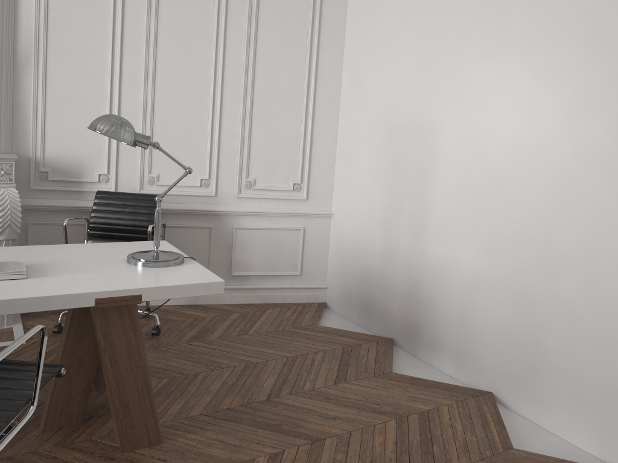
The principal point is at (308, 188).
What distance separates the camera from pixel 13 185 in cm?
354

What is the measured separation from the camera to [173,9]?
405 centimetres

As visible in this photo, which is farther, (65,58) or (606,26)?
(65,58)

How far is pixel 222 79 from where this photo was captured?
13.8ft

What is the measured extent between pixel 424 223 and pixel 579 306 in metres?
1.15

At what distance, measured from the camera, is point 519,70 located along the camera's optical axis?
9.80 feet

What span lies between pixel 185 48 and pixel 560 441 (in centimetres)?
353

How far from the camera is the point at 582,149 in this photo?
8.76ft

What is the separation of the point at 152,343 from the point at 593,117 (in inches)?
114

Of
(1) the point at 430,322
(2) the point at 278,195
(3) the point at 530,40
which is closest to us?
(3) the point at 530,40

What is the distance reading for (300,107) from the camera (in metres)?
4.40

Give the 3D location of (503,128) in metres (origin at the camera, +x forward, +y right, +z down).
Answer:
(3.08, 1.12, -0.34)

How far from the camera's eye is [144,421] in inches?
91.3

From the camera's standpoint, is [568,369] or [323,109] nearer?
[568,369]

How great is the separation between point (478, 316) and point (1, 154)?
10.8 ft

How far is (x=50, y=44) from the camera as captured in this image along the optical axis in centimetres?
385

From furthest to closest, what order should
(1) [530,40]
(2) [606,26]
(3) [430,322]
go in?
(3) [430,322] → (1) [530,40] → (2) [606,26]

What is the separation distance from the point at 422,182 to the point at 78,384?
93.5 inches

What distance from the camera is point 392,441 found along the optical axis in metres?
2.53

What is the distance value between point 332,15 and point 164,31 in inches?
53.2

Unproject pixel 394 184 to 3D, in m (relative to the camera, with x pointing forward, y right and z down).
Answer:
(3.88, 0.62, -0.03)

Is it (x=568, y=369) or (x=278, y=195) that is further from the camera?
(x=278, y=195)

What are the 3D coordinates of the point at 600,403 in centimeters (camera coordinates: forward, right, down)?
(258, 141, 104)
